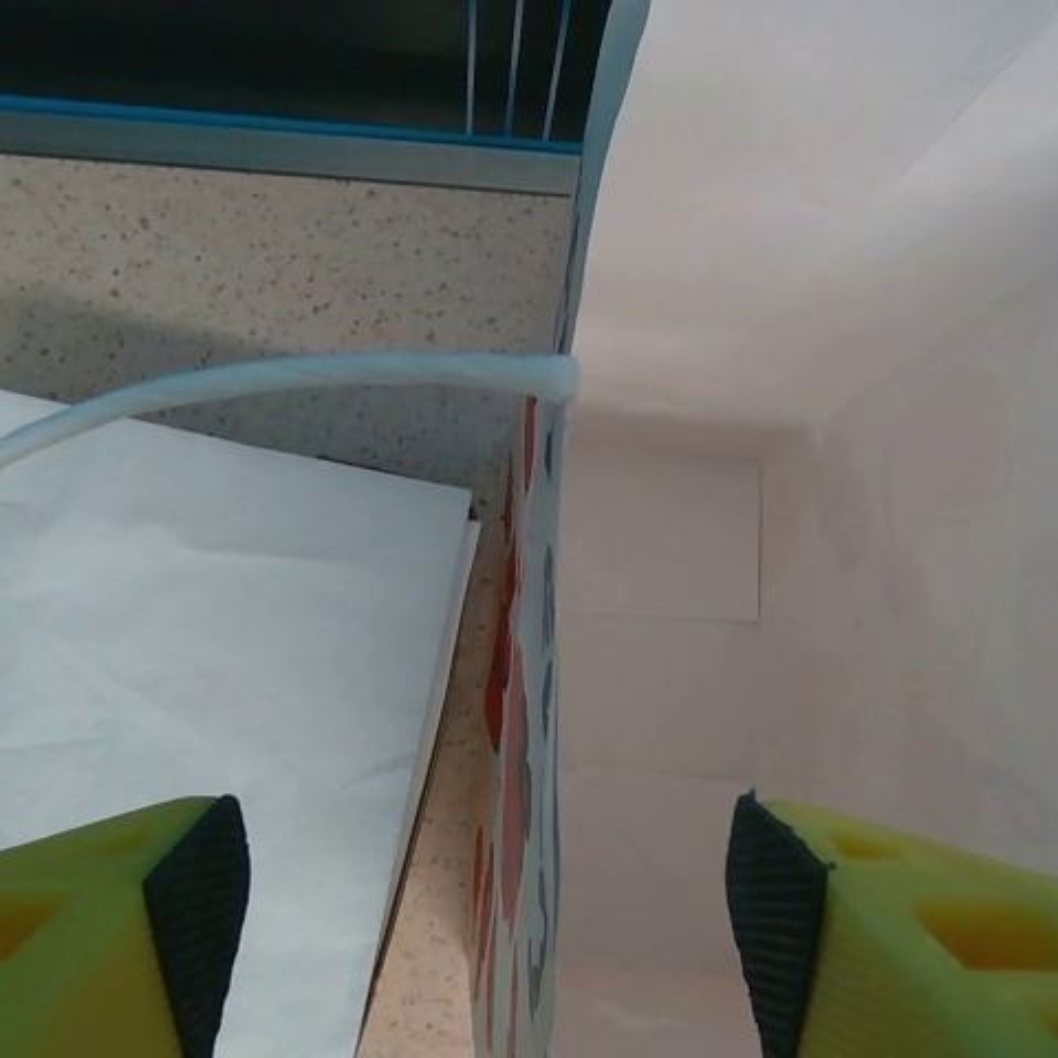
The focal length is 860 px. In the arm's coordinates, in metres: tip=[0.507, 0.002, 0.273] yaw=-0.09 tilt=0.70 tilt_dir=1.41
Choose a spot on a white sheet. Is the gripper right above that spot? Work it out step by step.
White sheet: at (155, 616)
Going straight down, the gripper lands at: (452, 756)
Error right in the image ≈ -0.103 m
Error up in the image ≈ 0.048 m
Image right, in the arm's axes = (cos(yaw), sin(yaw)) = (cos(-0.09), sin(-0.09)) = (0.996, -0.090)
Image up, in the arm's axes = (-sin(yaw), cos(yaw)) = (0.090, 0.996)
Move = error right × image right + error up × image up = -0.103 × (0.996, -0.090) + 0.048 × (0.090, 0.996) = (-0.098, 0.057) m
Target = tip + move = (0.507, 0.002) + (-0.098, 0.057) = (0.409, 0.059) m
Distance to move = √((-0.098)² + 0.057²) = 0.113 m
Lined up (within 0.02 m)? 0.113 ≥ 0.02, so no
